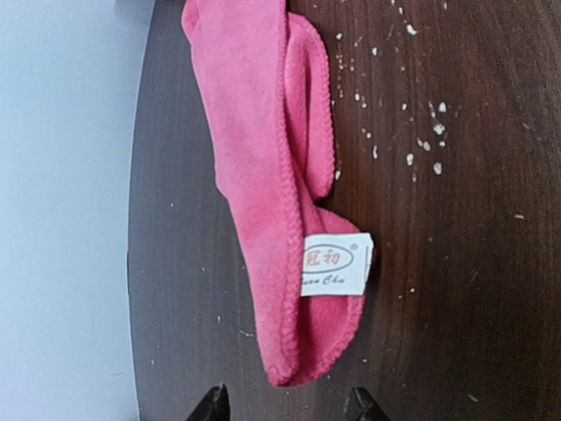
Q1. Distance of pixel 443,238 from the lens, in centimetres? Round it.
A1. Around 11 cm.

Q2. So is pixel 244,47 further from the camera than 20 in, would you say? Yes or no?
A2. no

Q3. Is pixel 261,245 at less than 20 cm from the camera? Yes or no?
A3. yes

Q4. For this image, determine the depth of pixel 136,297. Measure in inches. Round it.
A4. Roughly 21 in.

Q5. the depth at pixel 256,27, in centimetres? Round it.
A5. The camera is 21 cm from pixel 256,27.

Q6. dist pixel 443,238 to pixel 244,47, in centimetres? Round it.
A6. approx 17 cm

